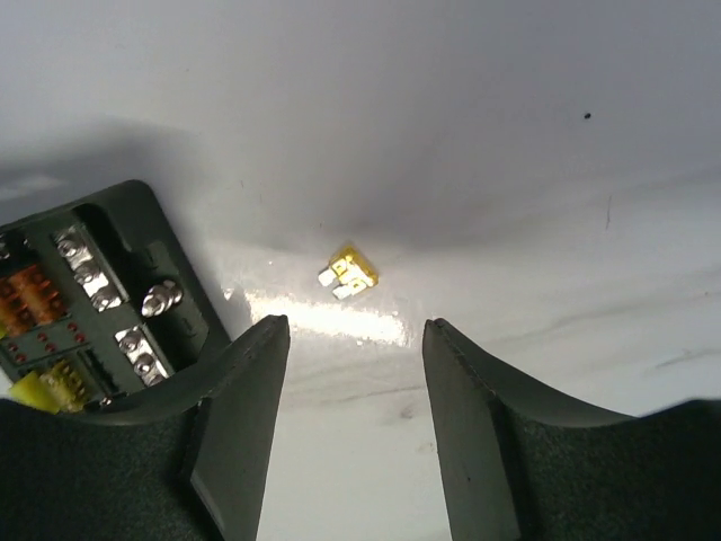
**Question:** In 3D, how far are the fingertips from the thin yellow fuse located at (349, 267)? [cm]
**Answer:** About 3.4 cm from the thin yellow fuse located at (349, 267).

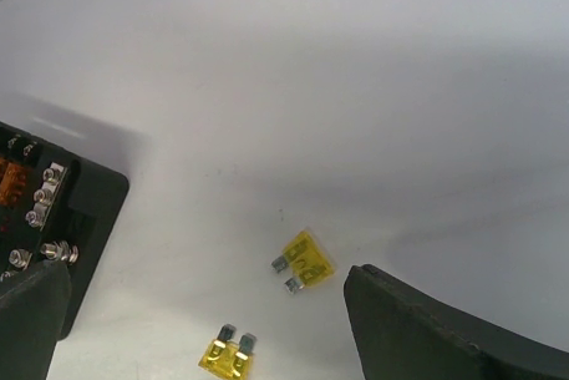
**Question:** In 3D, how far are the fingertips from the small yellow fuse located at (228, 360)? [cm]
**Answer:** About 5.8 cm from the small yellow fuse located at (228, 360).

